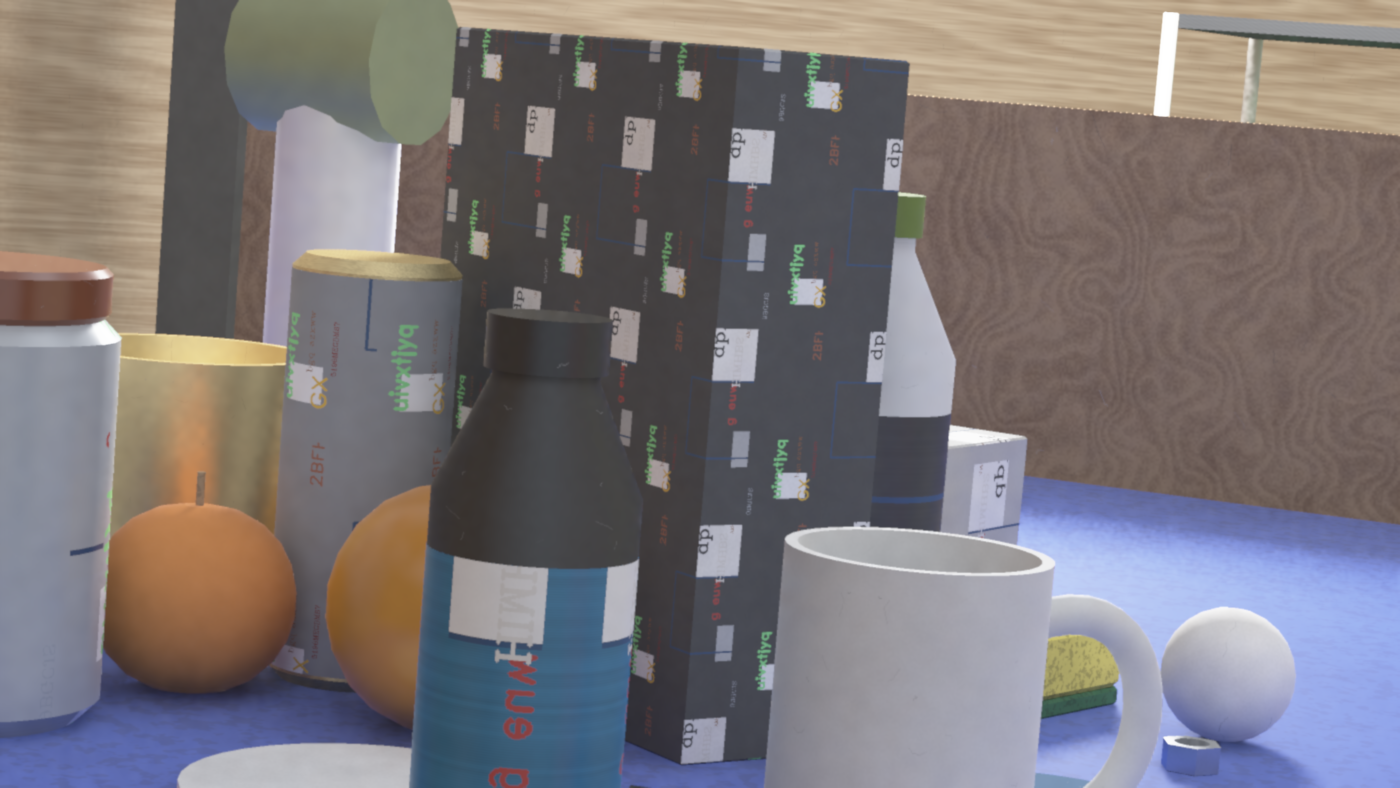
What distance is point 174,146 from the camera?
3196 millimetres

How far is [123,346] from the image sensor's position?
1.023m

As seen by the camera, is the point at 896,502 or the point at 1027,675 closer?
the point at 1027,675

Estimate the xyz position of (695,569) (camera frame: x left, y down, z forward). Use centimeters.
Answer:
(0.1, 5.0, 86.0)

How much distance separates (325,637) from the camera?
3.027ft

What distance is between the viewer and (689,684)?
864 millimetres

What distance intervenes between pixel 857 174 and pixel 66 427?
0.778 feet

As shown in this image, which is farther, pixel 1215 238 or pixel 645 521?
pixel 1215 238

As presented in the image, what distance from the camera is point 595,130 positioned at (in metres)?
0.906

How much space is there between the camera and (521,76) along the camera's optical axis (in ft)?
3.092

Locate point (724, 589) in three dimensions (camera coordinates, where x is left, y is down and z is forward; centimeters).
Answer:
(-0.7, 5.7, 86.6)

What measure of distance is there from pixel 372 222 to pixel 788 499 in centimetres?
41.1

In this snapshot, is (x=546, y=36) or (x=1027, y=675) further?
(x=546, y=36)

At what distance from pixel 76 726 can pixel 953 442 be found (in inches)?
14.28

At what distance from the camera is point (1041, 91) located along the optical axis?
13.308 ft

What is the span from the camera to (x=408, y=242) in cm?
171.3

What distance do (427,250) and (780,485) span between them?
86.2 centimetres

